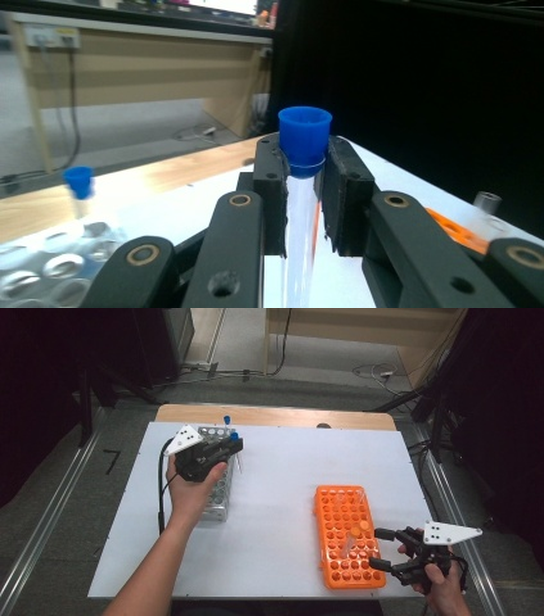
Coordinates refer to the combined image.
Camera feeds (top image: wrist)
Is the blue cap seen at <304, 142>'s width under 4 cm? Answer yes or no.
Yes
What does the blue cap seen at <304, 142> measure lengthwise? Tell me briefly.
3 cm, roughly.
